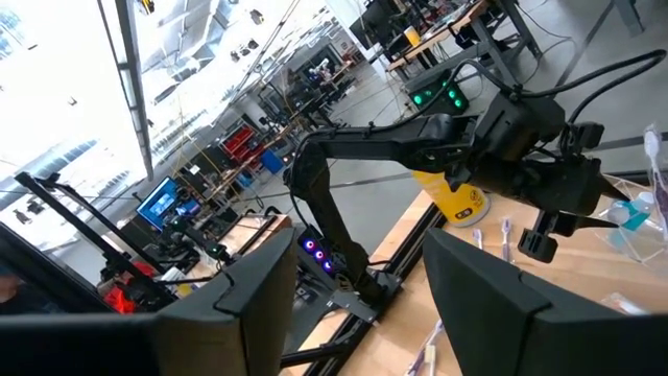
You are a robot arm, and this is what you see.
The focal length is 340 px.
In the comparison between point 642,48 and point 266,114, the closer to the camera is point 642,48.
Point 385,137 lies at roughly 0.50 metres from the camera.
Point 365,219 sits 3.28 metres from the camera.
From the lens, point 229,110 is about 5.28 metres away.
